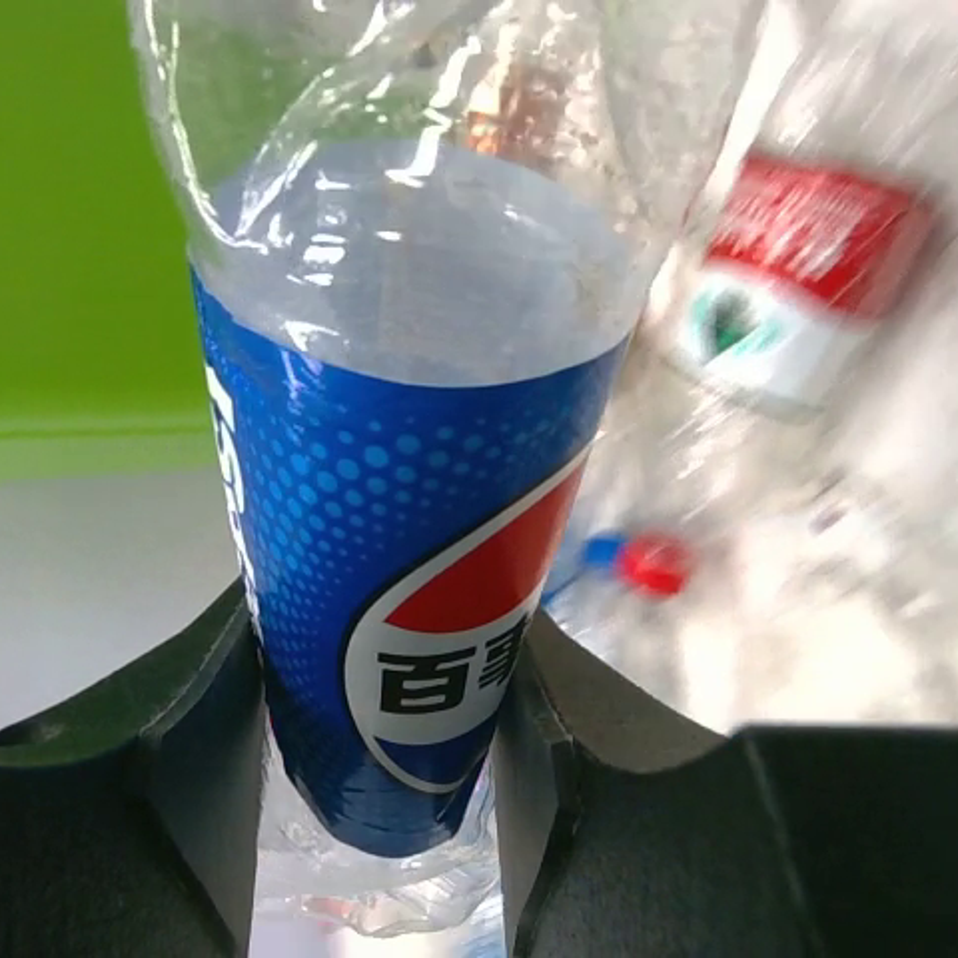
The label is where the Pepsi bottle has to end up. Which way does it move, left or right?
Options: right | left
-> right
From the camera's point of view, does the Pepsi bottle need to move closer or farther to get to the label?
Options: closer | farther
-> farther
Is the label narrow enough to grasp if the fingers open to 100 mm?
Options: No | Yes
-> Yes
